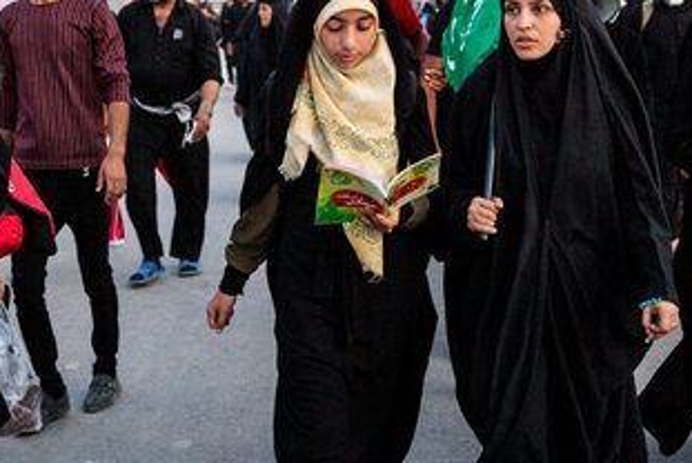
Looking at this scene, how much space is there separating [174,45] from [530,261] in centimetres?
472

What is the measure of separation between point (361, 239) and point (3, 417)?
124 cm

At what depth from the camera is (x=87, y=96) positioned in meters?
4.90

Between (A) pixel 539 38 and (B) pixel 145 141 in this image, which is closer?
(A) pixel 539 38

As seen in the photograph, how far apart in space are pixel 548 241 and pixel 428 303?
460 mm

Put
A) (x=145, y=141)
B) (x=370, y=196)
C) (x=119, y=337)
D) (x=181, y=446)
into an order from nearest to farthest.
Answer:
(x=370, y=196), (x=181, y=446), (x=119, y=337), (x=145, y=141)

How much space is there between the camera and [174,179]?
7.42 meters

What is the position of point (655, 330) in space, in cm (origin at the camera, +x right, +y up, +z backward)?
(88, -28, -290)

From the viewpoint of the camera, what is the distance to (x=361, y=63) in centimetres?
302

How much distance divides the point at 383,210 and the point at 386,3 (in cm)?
62

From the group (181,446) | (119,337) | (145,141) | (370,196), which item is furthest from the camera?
(145,141)

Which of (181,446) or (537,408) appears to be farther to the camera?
(181,446)

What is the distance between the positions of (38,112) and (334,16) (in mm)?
2318

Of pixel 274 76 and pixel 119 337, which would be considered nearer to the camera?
pixel 274 76

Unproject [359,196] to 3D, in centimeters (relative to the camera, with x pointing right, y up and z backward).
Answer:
(4, 10, -289)

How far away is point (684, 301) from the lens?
385 cm

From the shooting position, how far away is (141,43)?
7190mm

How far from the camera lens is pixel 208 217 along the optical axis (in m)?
9.36

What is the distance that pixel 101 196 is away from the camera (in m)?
4.92

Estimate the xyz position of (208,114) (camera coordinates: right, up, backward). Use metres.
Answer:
(-0.92, 0.78, -6.92)

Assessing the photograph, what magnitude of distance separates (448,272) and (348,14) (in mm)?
908

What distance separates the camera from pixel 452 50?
3.62 m

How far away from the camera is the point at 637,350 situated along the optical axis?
10.1 ft
